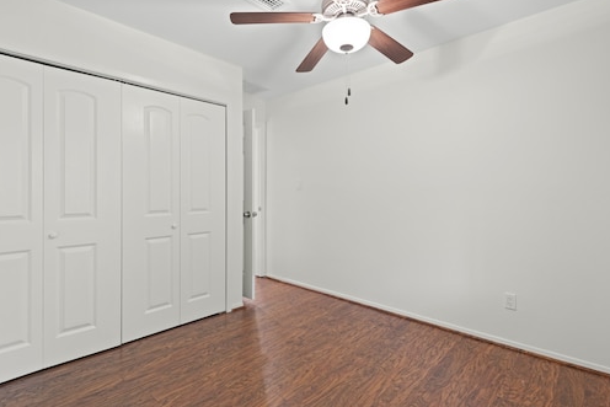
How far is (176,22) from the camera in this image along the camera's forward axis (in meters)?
2.42

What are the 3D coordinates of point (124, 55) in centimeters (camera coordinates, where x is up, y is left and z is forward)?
(110, 134, 246)

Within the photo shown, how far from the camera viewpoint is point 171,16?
7.65ft

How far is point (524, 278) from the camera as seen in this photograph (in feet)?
7.75

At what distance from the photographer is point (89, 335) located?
2.35m

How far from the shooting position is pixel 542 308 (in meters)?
2.29

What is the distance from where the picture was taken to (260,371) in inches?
84.4

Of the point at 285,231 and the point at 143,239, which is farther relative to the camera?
the point at 285,231

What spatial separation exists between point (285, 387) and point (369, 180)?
2.02 metres

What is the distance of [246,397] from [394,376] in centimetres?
91

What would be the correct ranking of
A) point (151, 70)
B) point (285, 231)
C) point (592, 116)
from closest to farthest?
point (592, 116), point (151, 70), point (285, 231)

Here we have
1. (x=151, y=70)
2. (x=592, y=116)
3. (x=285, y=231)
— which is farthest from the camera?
(x=285, y=231)

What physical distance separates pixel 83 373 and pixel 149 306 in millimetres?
605

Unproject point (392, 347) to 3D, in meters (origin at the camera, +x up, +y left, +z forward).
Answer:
(-1.08, -0.67, 2.47)

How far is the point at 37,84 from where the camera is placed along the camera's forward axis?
2.10m

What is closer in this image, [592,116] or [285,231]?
[592,116]

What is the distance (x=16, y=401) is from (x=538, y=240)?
3.38 metres

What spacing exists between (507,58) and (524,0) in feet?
1.29

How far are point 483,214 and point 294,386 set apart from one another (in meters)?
1.87

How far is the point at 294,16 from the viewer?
1.80 metres

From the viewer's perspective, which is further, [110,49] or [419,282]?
[419,282]

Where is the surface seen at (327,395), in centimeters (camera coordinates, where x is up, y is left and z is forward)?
(-110, -13, 190)

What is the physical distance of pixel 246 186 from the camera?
349cm
